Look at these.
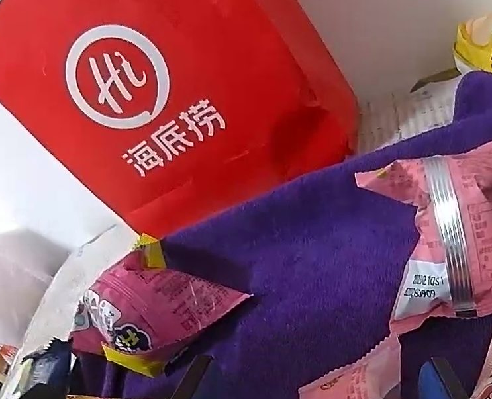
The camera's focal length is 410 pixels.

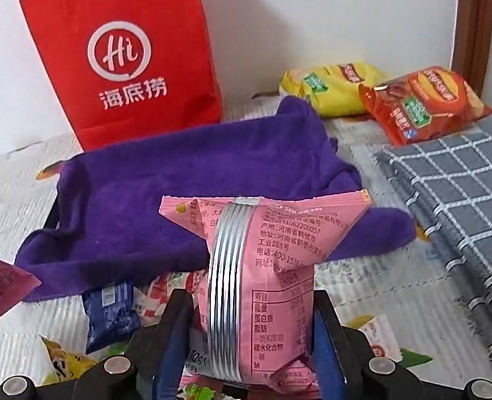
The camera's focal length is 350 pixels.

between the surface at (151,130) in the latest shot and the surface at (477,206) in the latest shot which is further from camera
The surface at (151,130) in the latest shot.
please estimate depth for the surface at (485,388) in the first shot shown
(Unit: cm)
10.2 centimeters.
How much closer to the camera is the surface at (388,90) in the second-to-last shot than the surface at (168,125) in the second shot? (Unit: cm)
12.7 centimeters.
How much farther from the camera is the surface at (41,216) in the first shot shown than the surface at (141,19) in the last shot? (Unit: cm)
20.7 centimeters.
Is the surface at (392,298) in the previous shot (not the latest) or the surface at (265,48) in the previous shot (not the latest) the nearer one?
The surface at (392,298) in the previous shot (not the latest).
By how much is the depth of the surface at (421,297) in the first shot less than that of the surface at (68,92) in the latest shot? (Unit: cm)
28.1 centimeters.
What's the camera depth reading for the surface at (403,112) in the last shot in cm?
40.5 centimeters.
